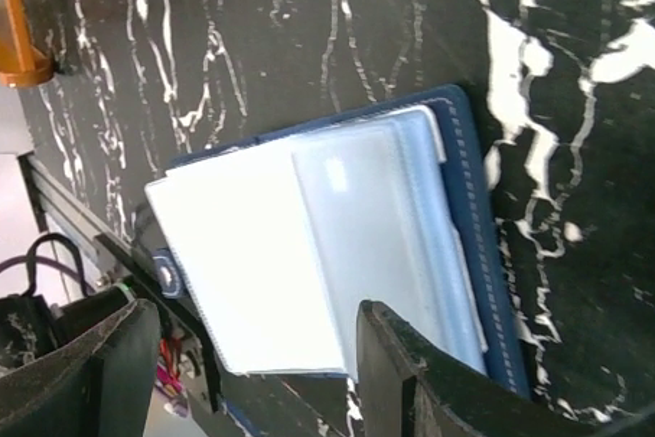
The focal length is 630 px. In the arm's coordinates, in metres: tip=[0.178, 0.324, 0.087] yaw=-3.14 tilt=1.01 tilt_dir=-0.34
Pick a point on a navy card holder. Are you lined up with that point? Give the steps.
Navy card holder: pixel (475, 219)
Going straight down, the gripper lands at: (438, 234)
Error right in the picture ≈ 0.007 m
Error up in the picture ≈ 0.007 m
Picture right, in the arm's axes = (cos(yaw), sin(yaw)) = (cos(-3.14), sin(-3.14)) = (-1.000, -0.002)
Picture up, in the arm's axes = (-sin(yaw), cos(yaw)) = (0.002, -1.000)
Move = error right × picture right + error up × picture up = 0.007 × (-1.000, -0.002) + 0.007 × (0.002, -1.000) = (-0.007, -0.007) m
Target = tip + move = (0.178, 0.324) + (-0.007, -0.007) = (0.171, 0.317) m
Length of the move = √((-0.007)² + (-0.007)²) = 0.010 m
Lined up (within 0.02 m)? 0.010 < 0.02, so yes
